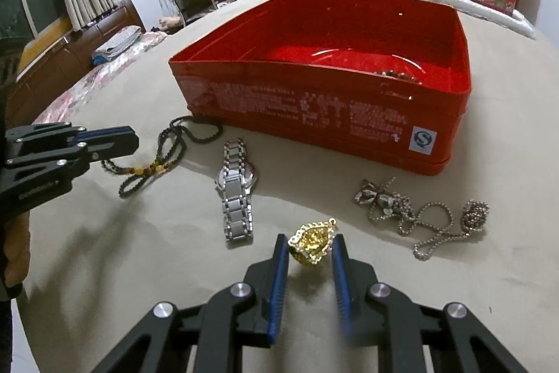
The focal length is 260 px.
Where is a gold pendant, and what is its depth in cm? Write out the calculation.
Pixel: (312, 243)
Opposite edges: (310, 223), (319, 262)
Apparent size = sqrt((319 - 310)^2 + (262 - 223)^2) = 40 px
True size ≈ 2.1 cm
Depth = focal length * true size / apparent size = 260 * 2.1 / 40 = 13.7 cm
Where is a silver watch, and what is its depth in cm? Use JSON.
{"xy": [238, 187], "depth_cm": 16.5}
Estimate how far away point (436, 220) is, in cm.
14.2
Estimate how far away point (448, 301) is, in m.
0.111
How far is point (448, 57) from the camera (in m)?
0.248
